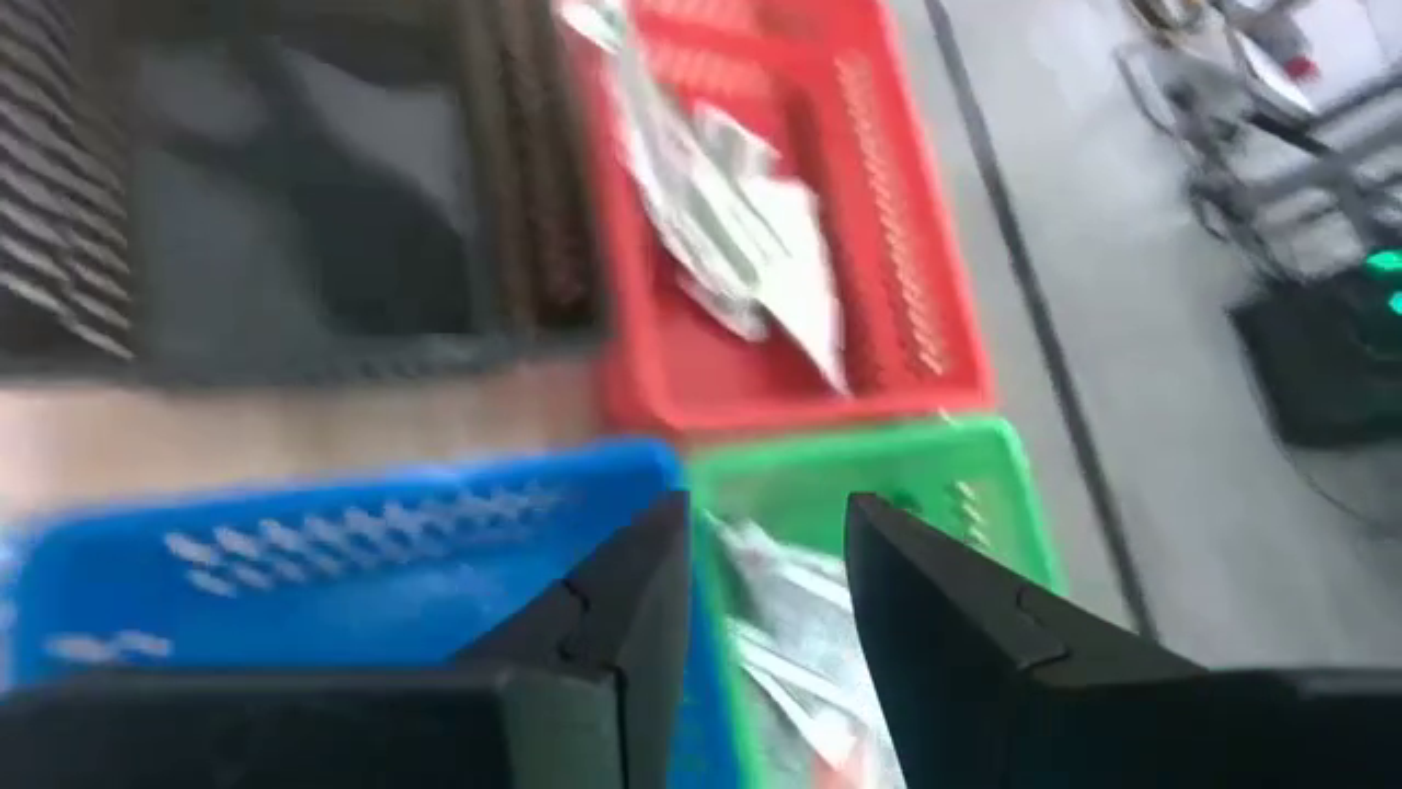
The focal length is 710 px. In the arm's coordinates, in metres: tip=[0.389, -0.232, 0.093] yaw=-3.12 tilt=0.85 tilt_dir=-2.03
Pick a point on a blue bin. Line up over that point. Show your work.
Blue bin: pixel (329, 573)
Going straight down, the gripper lands at: (566, 584)
Offset right in the image ≈ -0.059 m
Offset up in the image ≈ -0.002 m
Image right, in the arm's axes = (cos(yaw), sin(yaw)) = (cos(-3.12), sin(-3.12)) = (-1.000, -0.022)
Image up, in the arm's axes = (-sin(yaw), cos(yaw)) = (0.022, -1.000)
Move = offset right × image right + offset up × image up = -0.059 × (-1.000, -0.022) + (-0.002) × (0.022, -1.000) = (0.059, 0.003) m
Target = tip + move = (0.389, -0.232) + (0.059, 0.003) = (0.448, -0.229) m
Distance to move = √(0.059² + 0.003²) = 0.059 m
Lined up already (within 0.02 m)? 0.059 ≥ 0.02, so no
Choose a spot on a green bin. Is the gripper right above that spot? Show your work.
Green bin: pixel (962, 474)
Going straight down, the gripper lands at: (566, 584)
Offset right in the image ≈ 0.111 m
Offset up in the image ≈ 0.035 m
Image right, in the arm's axes = (cos(yaw), sin(yaw)) = (cos(-3.12), sin(-3.12)) = (-1.000, -0.022)
Image up, in the arm's axes = (-sin(yaw), cos(yaw)) = (0.022, -1.000)
Move = offset right × image right + offset up × image up = 0.111 × (-1.000, -0.022) + 0.035 × (0.022, -1.000) = (-0.110, -0.037) m
Target = tip + move = (0.389, -0.232) + (-0.110, -0.037) = (0.279, -0.269) m
Distance to move = √((-0.110)² + (-0.037)²) = 0.116 m
Lined up (within 0.02 m)? 0.116 ≥ 0.02, so no
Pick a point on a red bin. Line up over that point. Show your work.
Red bin: pixel (734, 209)
Going straight down, the gripper lands at: (566, 584)
Offset right in the image ≈ 0.043 m
Offset up in the image ≈ 0.122 m
Image right, in the arm's axes = (cos(yaw), sin(yaw)) = (cos(-3.12), sin(-3.12)) = (-1.000, -0.022)
Image up, in the arm's axes = (-sin(yaw), cos(yaw)) = (0.022, -1.000)
Move = offset right × image right + offset up × image up = 0.043 × (-1.000, -0.022) + 0.122 × (0.022, -1.000) = (-0.040, -0.123) m
Target = tip + move = (0.389, -0.232) + (-0.040, -0.123) = (0.349, -0.355) m
Distance to move = √((-0.040)² + (-0.123)²) = 0.129 m
Lined up already (within 0.02 m)? 0.129 ≥ 0.02, so no
